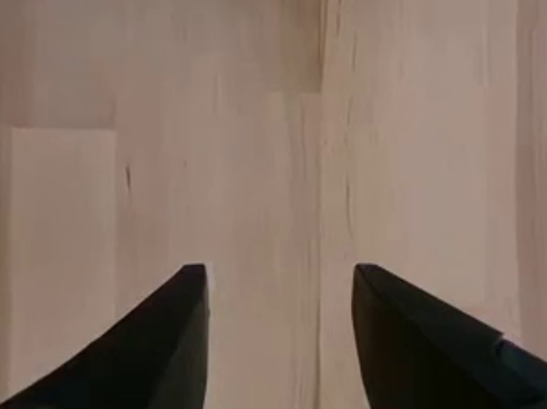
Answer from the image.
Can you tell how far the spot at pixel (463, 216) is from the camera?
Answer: Approx. 29.7 centimeters.
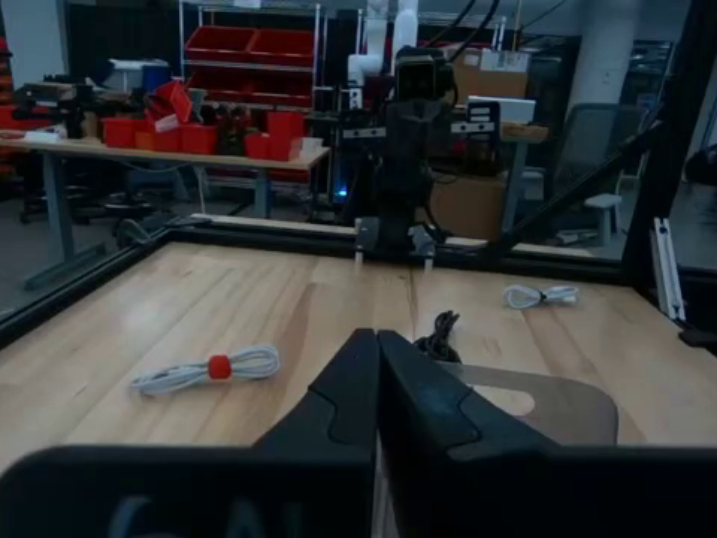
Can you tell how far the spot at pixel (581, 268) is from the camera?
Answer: Approx. 77.8 centimeters.
